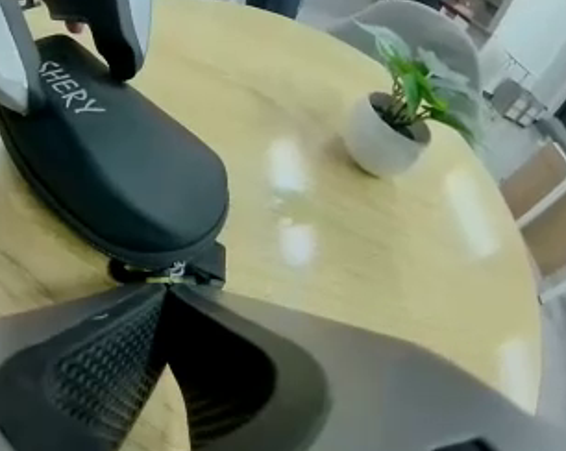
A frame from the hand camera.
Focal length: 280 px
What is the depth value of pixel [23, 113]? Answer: 6.6 centimeters
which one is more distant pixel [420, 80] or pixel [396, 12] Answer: pixel [396, 12]
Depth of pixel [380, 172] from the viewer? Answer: 20.7 centimeters
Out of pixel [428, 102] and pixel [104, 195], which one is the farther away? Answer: pixel [428, 102]
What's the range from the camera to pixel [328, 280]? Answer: 16.5 centimeters
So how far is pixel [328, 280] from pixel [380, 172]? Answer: 8.9 centimeters
